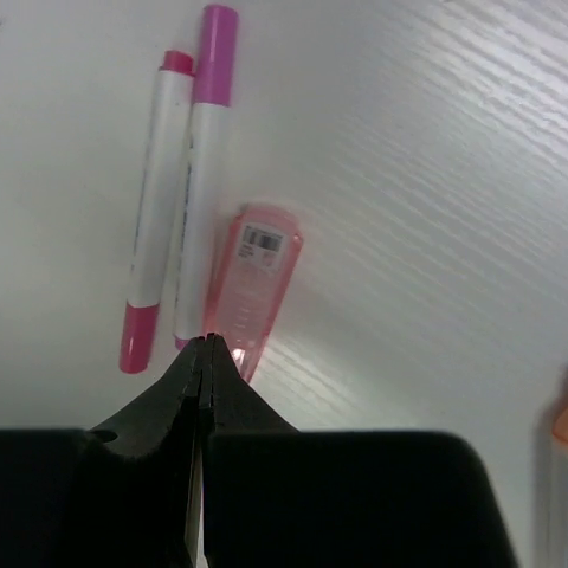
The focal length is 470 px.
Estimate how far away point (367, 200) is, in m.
0.162
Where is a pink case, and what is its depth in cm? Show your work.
Position in the image: (252, 284)
Edges: (215, 277), (281, 301)
Span in pixels = √((281 - 215)² + (301 - 277)²) = 70 px
Physical span ≈ 2.6 cm
Depth = focal length × physical span / span in pixels = 470 × 2.6 / 70 = 17.5 cm
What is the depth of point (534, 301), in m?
0.160
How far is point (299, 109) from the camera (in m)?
0.158
